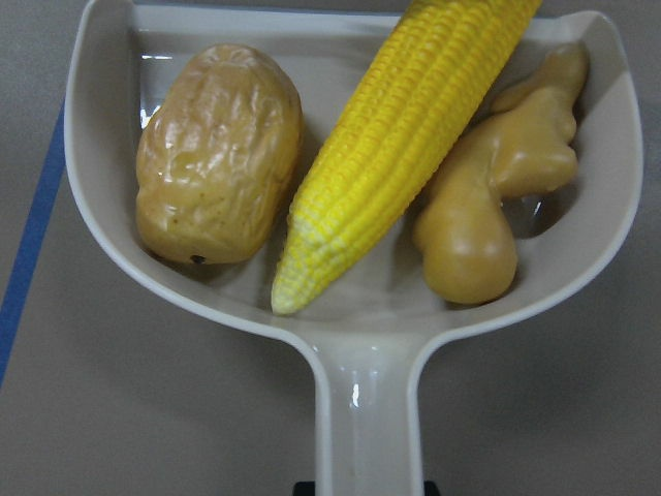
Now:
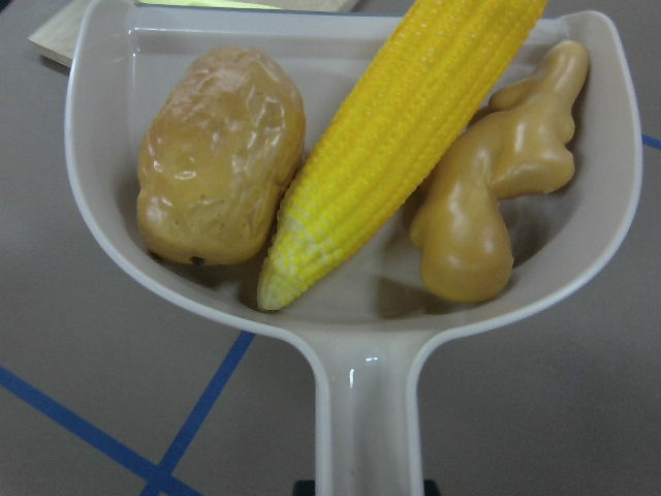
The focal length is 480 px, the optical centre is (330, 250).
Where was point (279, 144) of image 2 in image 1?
moved
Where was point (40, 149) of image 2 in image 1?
out of view
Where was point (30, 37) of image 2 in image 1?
out of view
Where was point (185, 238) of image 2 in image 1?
moved
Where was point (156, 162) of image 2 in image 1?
moved
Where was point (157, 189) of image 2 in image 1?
moved
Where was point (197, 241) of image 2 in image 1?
moved
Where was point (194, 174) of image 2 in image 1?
moved
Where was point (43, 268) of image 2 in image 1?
out of view
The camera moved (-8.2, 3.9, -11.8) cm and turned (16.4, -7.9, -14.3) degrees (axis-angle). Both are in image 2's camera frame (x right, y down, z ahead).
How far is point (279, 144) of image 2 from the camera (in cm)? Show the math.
Same point in image 1: it moved, so can't triangulate
Depth ≈ 18.2 cm
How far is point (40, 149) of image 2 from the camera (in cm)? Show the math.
Same point in image 1: out of view, so can't triangulate
Depth ≈ 39.9 cm
